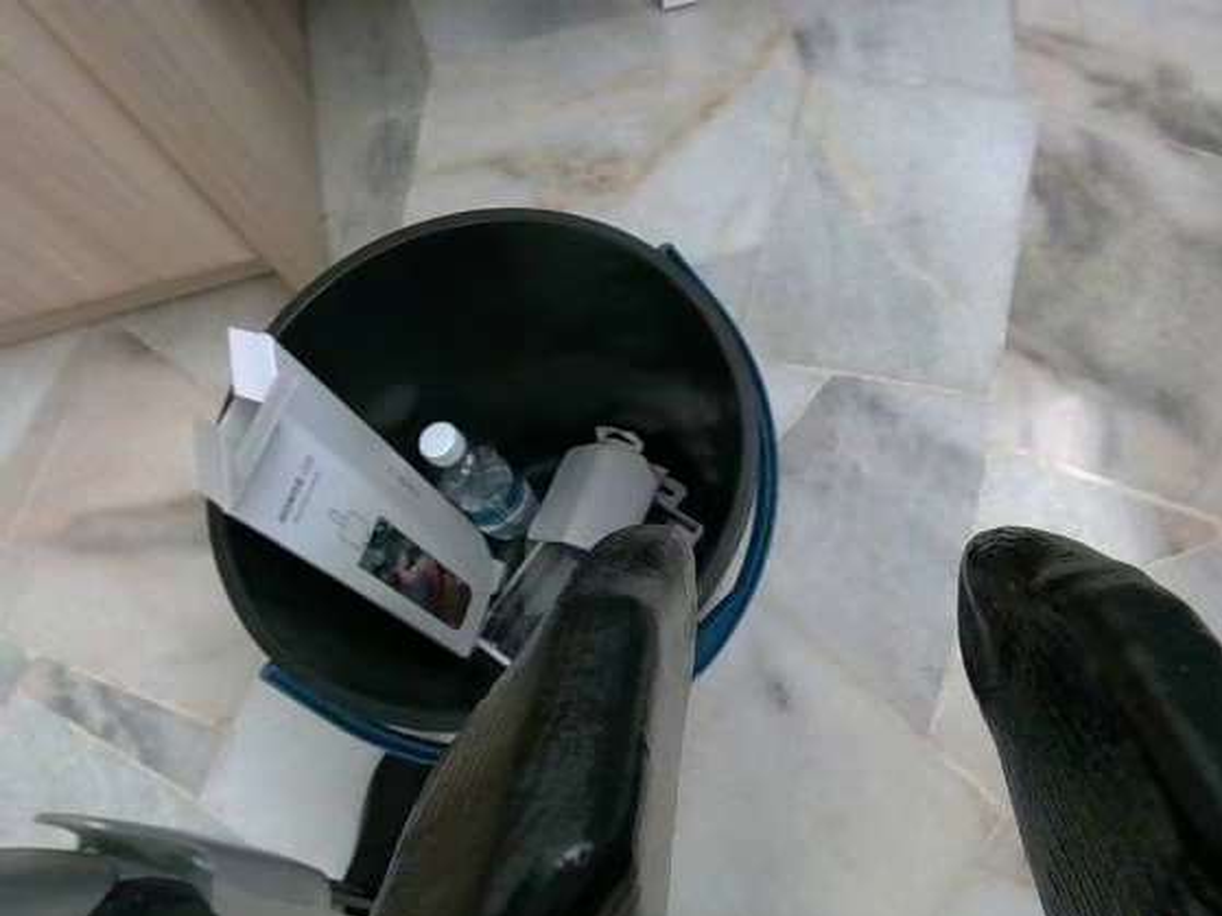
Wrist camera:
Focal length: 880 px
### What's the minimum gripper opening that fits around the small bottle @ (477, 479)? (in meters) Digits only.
0.051

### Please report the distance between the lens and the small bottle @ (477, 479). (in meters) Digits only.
0.665

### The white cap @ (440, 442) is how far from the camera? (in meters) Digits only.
0.627

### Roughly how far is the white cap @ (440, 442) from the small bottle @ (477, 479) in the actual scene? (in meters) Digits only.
0.049

